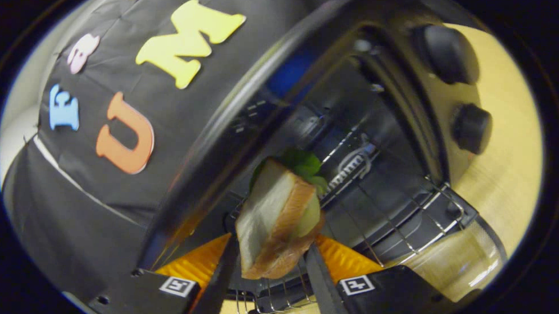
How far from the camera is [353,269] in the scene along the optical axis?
7.5 cm

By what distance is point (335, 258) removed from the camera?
0.09 m

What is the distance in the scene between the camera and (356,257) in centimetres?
8.5

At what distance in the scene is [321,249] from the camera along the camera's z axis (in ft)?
0.33

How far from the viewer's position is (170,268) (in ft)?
0.23

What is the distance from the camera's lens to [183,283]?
0.05 m

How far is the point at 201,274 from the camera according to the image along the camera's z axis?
7.1 centimetres

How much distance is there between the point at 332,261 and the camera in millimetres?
86
